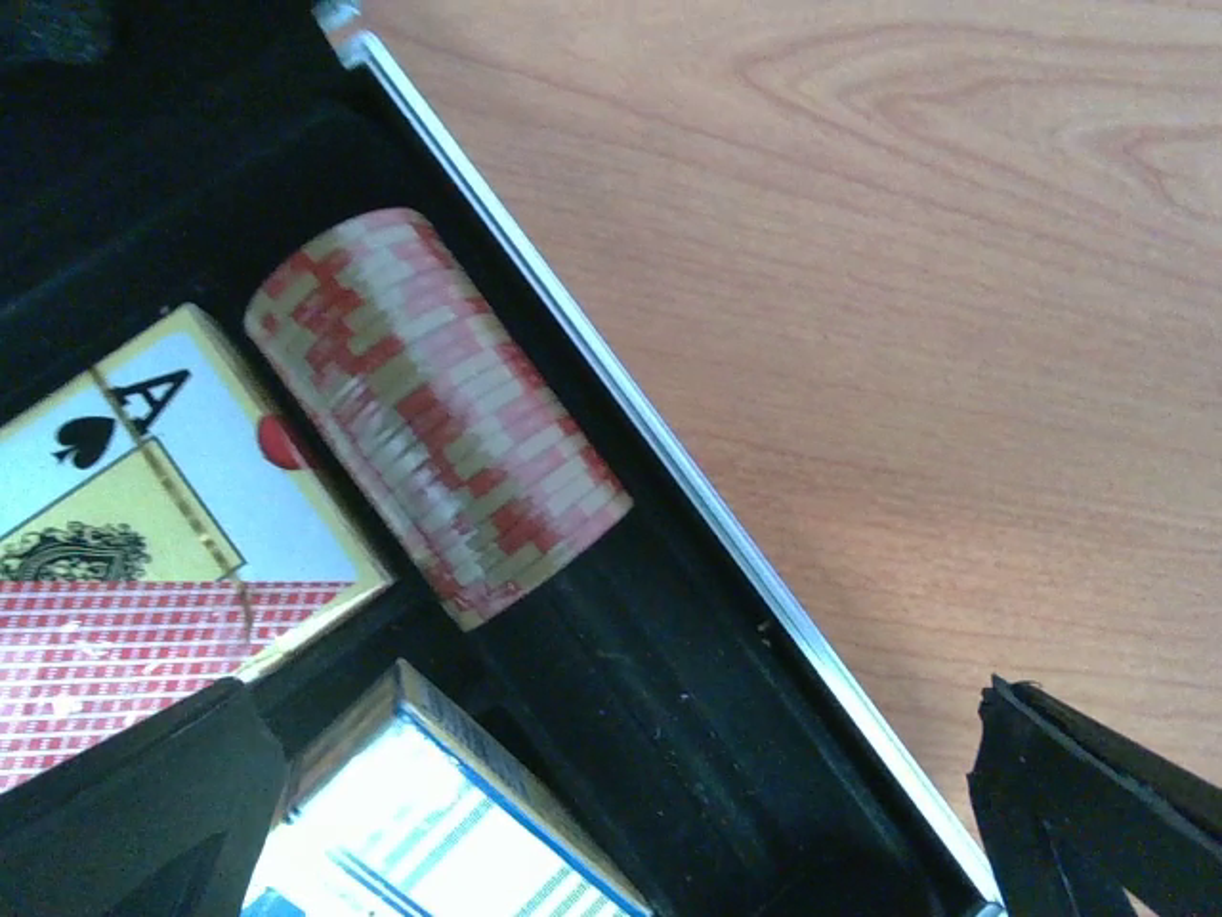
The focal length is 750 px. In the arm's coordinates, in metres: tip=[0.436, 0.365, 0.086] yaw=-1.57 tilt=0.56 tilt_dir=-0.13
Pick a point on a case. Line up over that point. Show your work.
Case: at (663, 682)
Where the gripper would land: (600, 658)
Error right in the image ≈ 0.012 m
Error up in the image ≈ -0.005 m
Image right, in the arm's axes = (cos(yaw), sin(yaw)) = (cos(-1.57), sin(-1.57)) = (0.001, -1.000)
Image up, in the arm's axes = (-sin(yaw), cos(yaw)) = (1.000, 0.001)
Move = error right · image right + error up · image up = 0.012 · (0.001, -1.000) + (-0.005) · (1.000, 0.001) = (-0.005, -0.012) m
Target = tip + move = (0.436, 0.365) + (-0.005, -0.012) = (0.431, 0.353) m
Length of the move = √((-0.005)² + (-0.012)²) = 0.013 m
Lined up to begin with (within 0.02 m)? 0.013 < 0.02, so yes
